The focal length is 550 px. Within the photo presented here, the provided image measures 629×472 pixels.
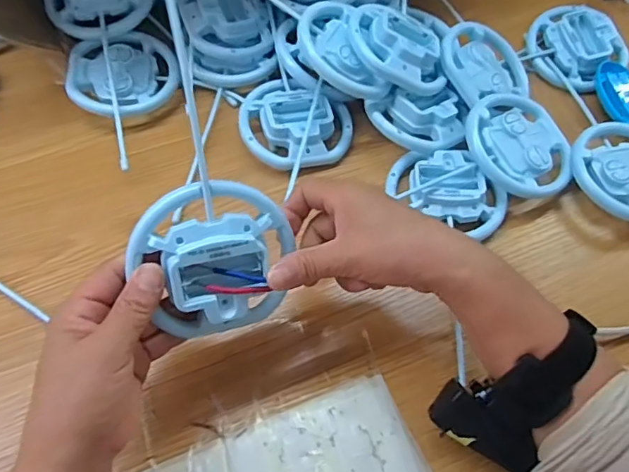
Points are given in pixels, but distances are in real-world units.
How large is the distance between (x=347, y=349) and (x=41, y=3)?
0.46 metres

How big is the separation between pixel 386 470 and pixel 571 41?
447 millimetres

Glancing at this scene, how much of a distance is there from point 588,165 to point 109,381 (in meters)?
0.41

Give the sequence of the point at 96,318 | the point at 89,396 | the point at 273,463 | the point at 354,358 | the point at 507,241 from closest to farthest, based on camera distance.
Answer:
the point at 89,396
the point at 96,318
the point at 273,463
the point at 354,358
the point at 507,241

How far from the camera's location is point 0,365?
0.43 metres

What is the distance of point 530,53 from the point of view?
562 mm

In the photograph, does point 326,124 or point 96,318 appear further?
point 326,124

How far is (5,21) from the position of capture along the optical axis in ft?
1.70

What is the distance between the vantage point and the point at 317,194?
0.36 metres

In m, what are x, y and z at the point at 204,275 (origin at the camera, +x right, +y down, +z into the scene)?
(-0.067, 0.024, 0.339)

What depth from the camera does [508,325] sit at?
1.036 ft

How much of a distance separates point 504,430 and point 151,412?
24.3cm

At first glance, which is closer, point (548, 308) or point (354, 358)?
point (548, 308)

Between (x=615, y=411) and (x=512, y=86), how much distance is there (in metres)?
0.35

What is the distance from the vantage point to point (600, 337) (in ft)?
1.36

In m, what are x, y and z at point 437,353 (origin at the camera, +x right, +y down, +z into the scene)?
(0.094, 0.089, 0.411)

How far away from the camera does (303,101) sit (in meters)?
0.50

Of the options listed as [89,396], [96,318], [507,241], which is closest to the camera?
[89,396]

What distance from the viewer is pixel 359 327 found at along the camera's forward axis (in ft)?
1.40

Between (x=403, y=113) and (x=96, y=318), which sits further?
(x=403, y=113)

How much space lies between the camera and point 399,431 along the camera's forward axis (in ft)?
1.26

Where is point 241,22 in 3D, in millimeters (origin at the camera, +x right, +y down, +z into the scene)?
(-70, -206, 531)

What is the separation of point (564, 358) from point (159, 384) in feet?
0.91
